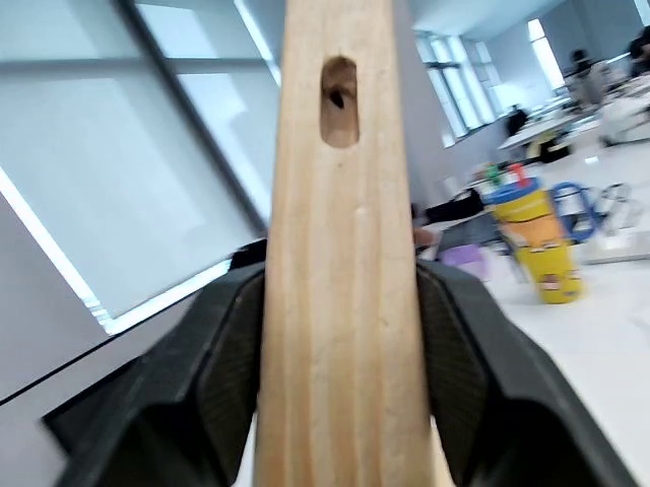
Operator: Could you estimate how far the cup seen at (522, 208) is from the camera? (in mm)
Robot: 481 millimeters
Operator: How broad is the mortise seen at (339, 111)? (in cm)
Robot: 1.1 centimeters
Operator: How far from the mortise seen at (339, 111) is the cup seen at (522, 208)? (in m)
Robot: 0.491 meters
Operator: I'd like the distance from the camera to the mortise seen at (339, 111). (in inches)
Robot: 3.6 inches
